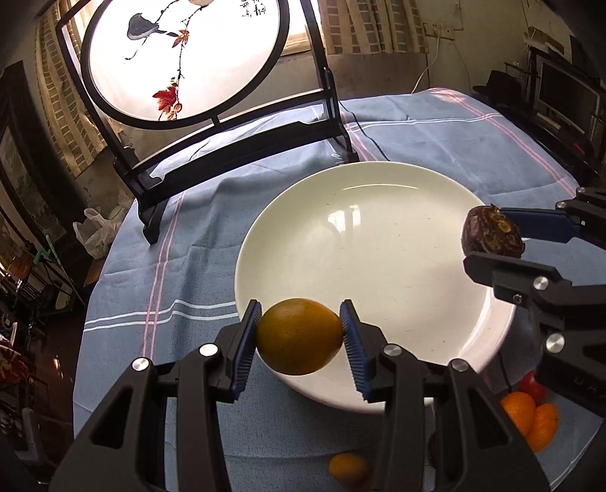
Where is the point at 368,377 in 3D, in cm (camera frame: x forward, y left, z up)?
(6.8, -2.3, -4.4)

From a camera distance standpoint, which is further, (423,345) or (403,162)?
(403,162)

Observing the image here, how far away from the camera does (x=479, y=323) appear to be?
0.138 metres

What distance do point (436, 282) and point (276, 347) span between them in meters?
0.158

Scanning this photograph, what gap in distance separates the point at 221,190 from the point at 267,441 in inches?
13.05

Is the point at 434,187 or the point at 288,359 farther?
the point at 434,187

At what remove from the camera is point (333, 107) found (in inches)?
11.60

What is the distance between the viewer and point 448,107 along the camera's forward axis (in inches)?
15.46

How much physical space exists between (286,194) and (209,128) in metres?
0.169

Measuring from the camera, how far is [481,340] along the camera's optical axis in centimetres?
12.3

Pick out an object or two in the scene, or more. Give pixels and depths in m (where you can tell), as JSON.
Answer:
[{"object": "red fruit", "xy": [532, 384]}, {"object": "yellow-orange fruit", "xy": [299, 335], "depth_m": 0.092}, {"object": "white plate", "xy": [379, 235], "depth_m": 0.226}]

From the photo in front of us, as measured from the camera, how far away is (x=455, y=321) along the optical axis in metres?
0.152

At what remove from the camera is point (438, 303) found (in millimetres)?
167

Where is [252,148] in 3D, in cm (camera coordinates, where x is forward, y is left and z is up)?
(33.1, 7.3, 15.4)

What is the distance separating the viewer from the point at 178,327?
0.200m

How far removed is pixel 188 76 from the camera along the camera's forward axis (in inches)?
8.79

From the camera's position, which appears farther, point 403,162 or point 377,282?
point 403,162

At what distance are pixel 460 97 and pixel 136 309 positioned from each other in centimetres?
82.6
